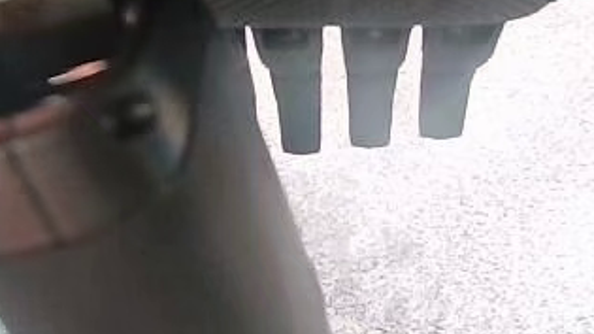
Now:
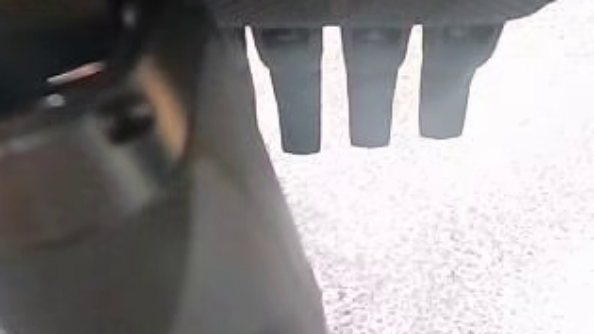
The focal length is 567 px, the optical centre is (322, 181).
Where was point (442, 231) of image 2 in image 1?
[452, 199]
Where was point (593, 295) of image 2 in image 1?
[590, 233]
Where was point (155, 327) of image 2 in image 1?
on the gripper
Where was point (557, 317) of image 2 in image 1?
[560, 256]
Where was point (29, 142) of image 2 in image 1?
on the gripper
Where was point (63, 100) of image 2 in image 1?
on the gripper
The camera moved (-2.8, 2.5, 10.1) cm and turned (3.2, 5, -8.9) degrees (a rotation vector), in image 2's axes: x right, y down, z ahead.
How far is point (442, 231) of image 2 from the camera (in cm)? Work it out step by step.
Match in image 1: (452, 199)
Lens distortion: small
Corrected for the turn = (452, 199) rotated by (-3.2, -5, 8.9) degrees = (395, 246)
Shift in x = 395 - 442 = -47 px
Pixels from centre = 395 - 322 = 73 px
Depth = (focal length · move right - pixels from centre · move ahead) / shift = (567 · (-2.8) - 73 · 10.1) / (-47) = (-1587.6 - 737.3) / (-47) = -2324.9 / (-47) = 49.5 cm
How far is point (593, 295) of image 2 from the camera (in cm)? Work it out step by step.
Match in image 1: (590, 233)
Lens distortion: small
Corrected for the turn = (590, 233) rotated by (-3.2, -5, 8.9) degrees = (521, 299)
Shift in x = 521 - 593 = -72 px
Pixels from centre = 521 - 322 = 199 px
Depth = (focal length · move right - pixels from centre · move ahead) / shift = (567 · (-2.8) - 199 · 10.1) / (-72) = (-1587.6 - 2009.9) / (-72) = -3597.5 / (-72) = 50.0 cm
